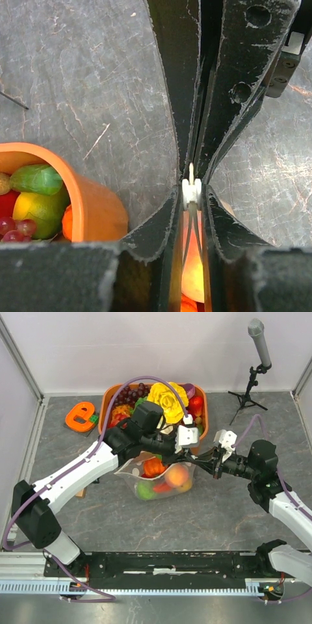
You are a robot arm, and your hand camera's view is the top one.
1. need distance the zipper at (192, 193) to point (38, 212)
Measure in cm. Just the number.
25.9
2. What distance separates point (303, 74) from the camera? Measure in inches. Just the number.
15.1
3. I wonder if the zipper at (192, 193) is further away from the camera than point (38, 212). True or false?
false
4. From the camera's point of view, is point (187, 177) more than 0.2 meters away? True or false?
false
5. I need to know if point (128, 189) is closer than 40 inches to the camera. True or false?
true
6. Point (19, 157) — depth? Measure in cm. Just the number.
29.7
